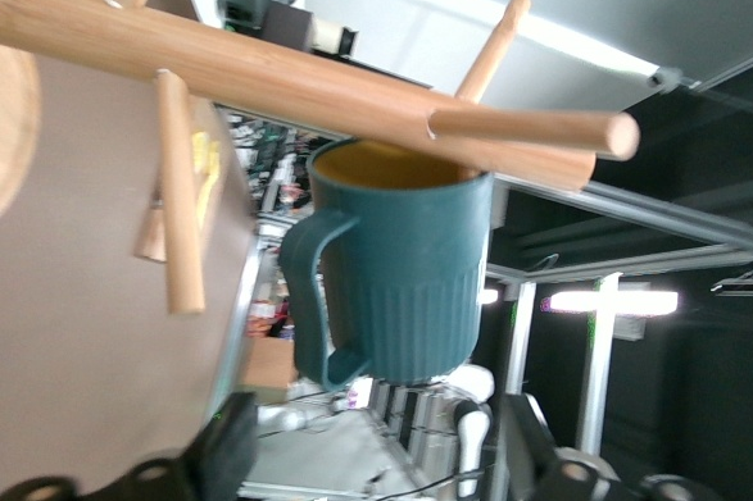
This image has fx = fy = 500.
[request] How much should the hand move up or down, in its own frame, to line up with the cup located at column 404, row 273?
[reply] The up/down offset of the cup located at column 404, row 273 from the tool axis, in the end effector's frame, is 4.1 centimeters up.
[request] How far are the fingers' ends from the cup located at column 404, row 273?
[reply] Estimated at 4.9 centimeters.
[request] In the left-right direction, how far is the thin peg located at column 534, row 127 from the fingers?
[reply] 4.2 centimeters to the right to line up with the thin peg located at column 534, row 127.
